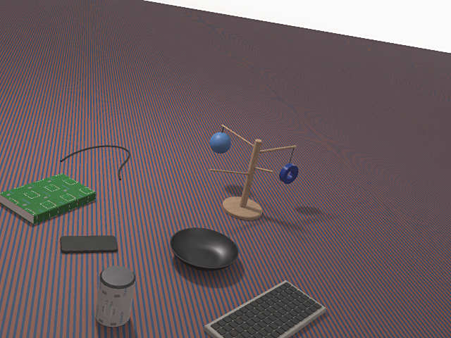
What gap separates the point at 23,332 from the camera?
39.89 inches

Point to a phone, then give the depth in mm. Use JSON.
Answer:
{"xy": [88, 244], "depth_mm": 1305}

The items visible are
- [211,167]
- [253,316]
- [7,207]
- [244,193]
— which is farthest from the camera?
[211,167]

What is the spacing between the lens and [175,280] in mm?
1257

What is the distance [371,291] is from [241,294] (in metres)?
0.379

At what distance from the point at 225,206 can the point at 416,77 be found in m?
3.432

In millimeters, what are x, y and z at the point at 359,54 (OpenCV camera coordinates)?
(1313, -1126, 5010)

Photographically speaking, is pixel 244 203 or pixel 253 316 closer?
pixel 253 316

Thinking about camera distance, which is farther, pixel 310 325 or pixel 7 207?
pixel 7 207

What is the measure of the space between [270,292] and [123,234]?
43.0 cm

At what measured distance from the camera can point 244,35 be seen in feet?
15.397

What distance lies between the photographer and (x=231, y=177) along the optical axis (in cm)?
186.4

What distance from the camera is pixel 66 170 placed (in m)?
1.662

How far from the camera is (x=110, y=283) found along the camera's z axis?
103.1 cm

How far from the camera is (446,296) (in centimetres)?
143.1

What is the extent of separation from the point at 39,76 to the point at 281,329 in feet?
6.099

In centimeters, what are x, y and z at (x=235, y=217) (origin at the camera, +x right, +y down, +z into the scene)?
(3.0, 15.1, 159.5)

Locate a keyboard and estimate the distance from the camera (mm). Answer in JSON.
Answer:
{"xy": [268, 315], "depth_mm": 1184}

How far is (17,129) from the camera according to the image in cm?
187.1
